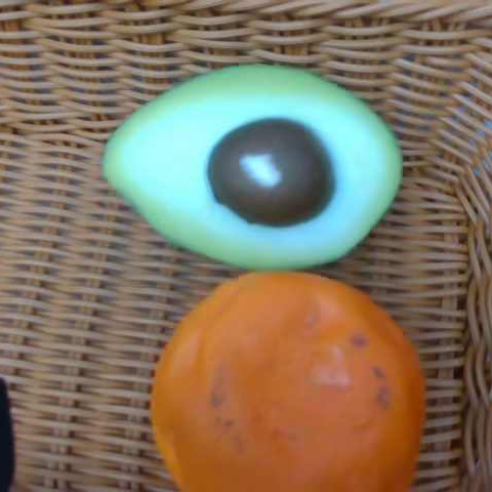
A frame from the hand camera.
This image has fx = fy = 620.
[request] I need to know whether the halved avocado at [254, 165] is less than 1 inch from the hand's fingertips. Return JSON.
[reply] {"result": false}
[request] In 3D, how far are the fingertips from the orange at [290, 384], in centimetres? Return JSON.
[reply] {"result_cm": 3.3}
